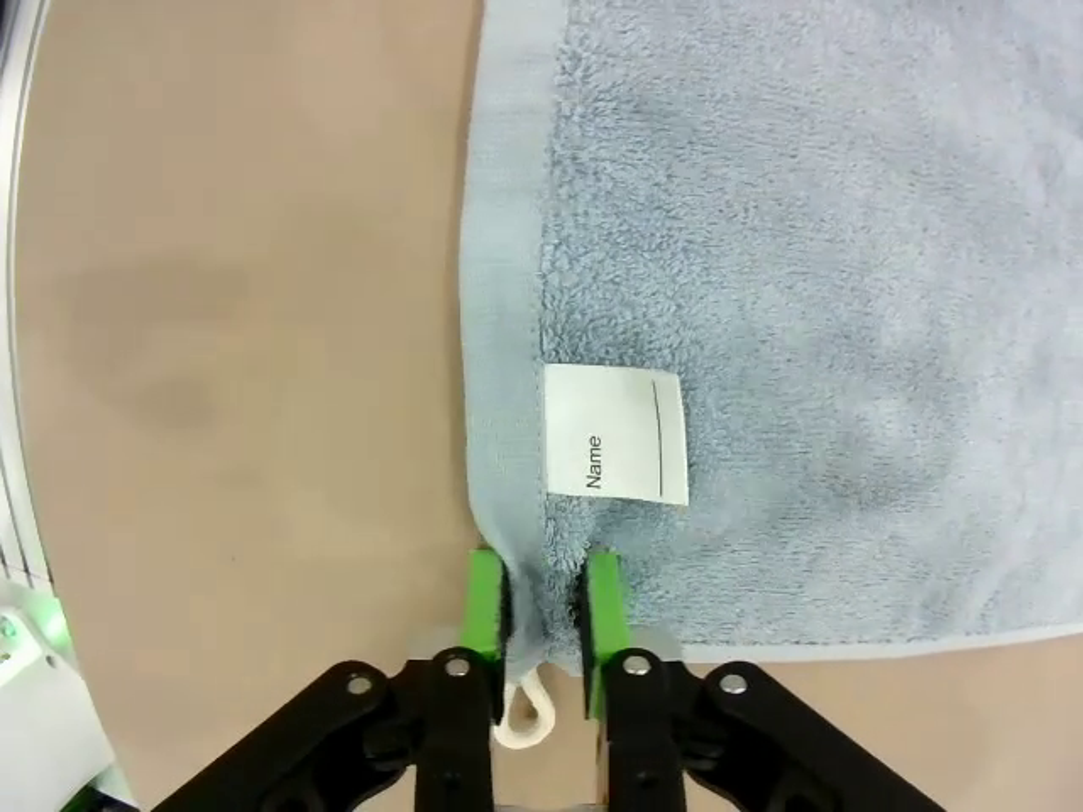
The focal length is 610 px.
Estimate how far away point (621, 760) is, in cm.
7.8
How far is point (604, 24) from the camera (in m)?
0.12
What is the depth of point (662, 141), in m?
0.12
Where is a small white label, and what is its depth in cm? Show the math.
Pixel: (615, 418)
Edge pixels: (545, 434), (684, 434)
Apparent size = 684 − 545 = 139 px
Physical size ≈ 3.2 cm
Depth = focal length × physical size ÷ apparent size = 610 × 3.2 ÷ 139 = 14.0 cm
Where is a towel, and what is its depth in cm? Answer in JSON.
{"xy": [802, 207], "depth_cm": 12.7}
